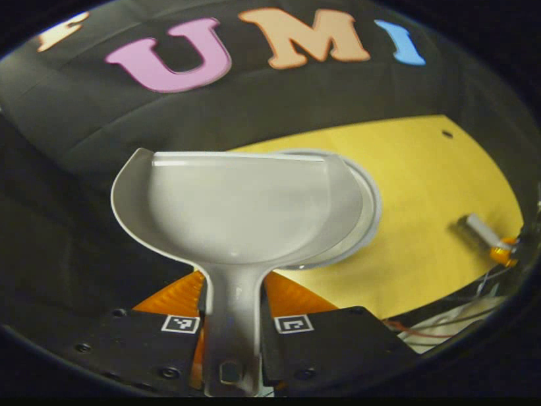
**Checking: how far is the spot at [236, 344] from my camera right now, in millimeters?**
79 mm

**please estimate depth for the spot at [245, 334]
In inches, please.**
3.3 in

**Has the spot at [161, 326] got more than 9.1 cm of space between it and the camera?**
no

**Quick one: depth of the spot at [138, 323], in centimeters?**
5.6 cm

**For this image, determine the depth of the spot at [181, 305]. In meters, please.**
0.083 m

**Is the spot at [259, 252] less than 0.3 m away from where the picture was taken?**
yes

